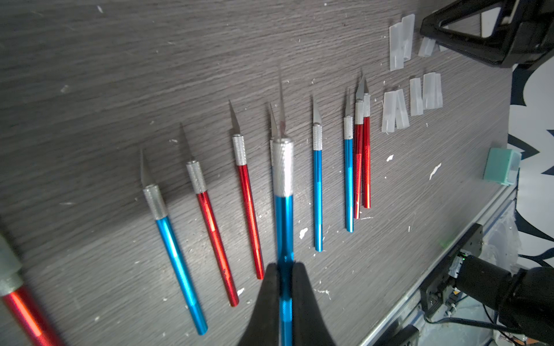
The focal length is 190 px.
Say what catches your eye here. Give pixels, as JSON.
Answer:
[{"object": "blue carving knife", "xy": [283, 179]}]

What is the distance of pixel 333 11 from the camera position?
16.2 centimetres

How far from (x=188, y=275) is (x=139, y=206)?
0.06 m

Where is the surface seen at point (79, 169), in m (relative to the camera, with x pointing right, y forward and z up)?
(-0.109, 0.104, -0.002)

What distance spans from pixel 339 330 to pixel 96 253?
9.98 inches

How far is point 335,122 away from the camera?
18.1 cm

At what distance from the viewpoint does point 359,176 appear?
0.648ft

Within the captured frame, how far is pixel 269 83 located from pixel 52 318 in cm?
18.6

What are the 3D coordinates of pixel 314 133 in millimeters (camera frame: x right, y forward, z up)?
(28, 168, 27)

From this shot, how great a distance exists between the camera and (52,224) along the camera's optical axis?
10.2cm

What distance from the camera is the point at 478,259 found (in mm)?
326

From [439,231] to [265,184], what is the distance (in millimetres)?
326

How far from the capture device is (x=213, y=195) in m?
0.14

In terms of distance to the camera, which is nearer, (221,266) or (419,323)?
(221,266)

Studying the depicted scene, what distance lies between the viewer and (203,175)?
5.25 inches

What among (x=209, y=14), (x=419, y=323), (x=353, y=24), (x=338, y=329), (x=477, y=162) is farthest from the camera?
(x=477, y=162)

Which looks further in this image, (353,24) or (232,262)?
(353,24)

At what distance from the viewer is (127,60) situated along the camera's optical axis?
10.6 centimetres
